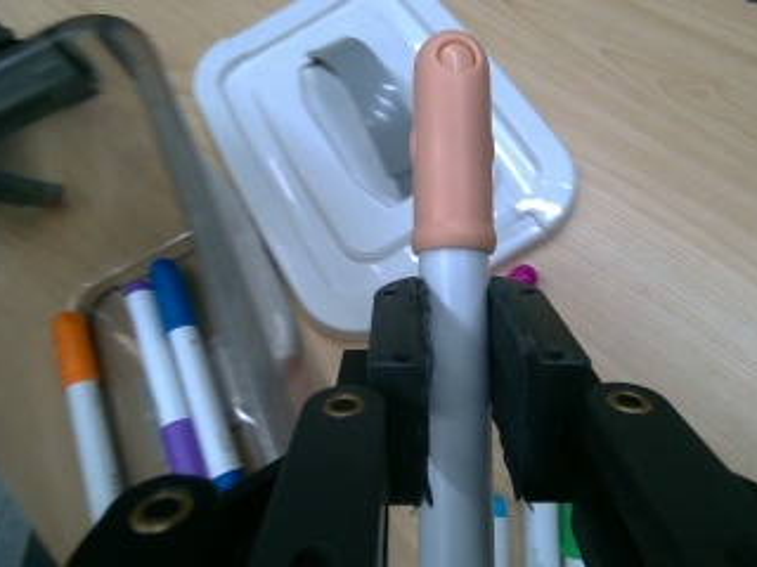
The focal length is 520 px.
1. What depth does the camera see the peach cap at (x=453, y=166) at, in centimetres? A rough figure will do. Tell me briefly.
It's roughly 10 cm from the lens.
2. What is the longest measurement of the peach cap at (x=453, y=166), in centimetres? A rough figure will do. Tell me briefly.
Roughly 4 cm at its longest.
